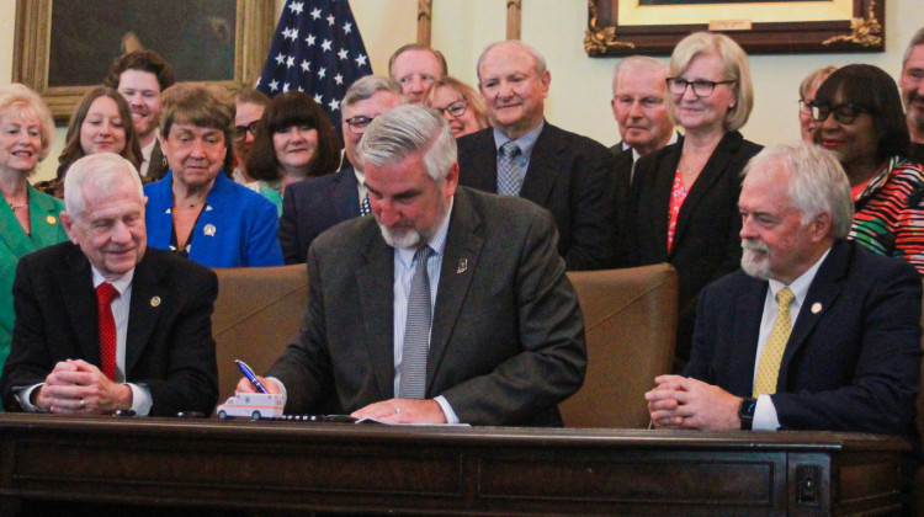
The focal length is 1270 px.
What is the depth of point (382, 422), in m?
3.027
